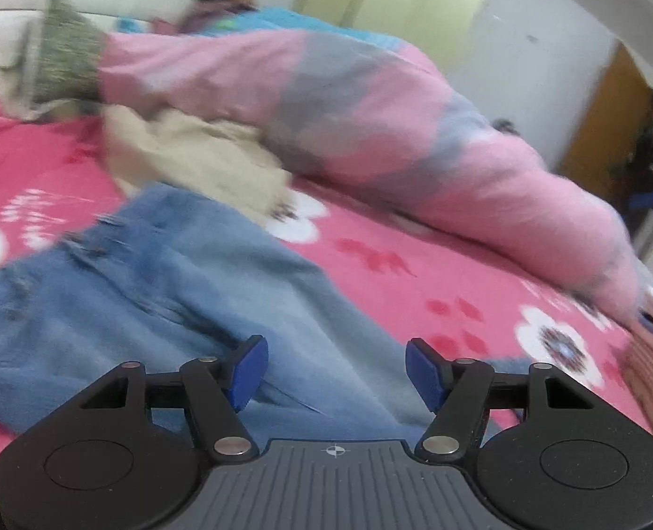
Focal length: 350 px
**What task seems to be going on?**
The gripper seems to be about to pick up or fold the clothes lying on the bed.

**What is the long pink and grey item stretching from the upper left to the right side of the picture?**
A bunched-up quilt

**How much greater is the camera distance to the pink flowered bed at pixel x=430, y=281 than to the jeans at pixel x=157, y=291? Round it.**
Just about 28 cm.

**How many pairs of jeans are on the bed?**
One

